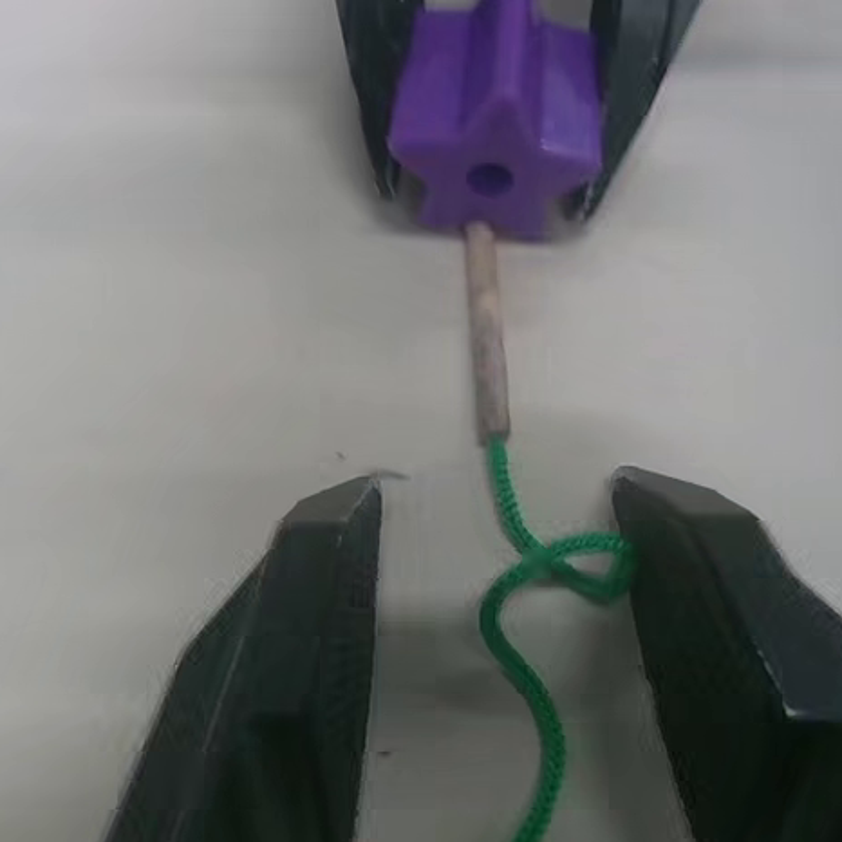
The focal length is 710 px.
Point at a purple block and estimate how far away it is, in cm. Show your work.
Location: (497, 100)
Edges: (392, 119), (598, 119)
Apparent size = 598 - 392 = 206 px
Real size: about 3.0 cm
Depth = focal length * real size / apparent size = 710 * 3.0 / 206 = 10.3 cm
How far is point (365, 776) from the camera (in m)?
0.087
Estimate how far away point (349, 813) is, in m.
0.070
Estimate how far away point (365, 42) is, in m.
0.109
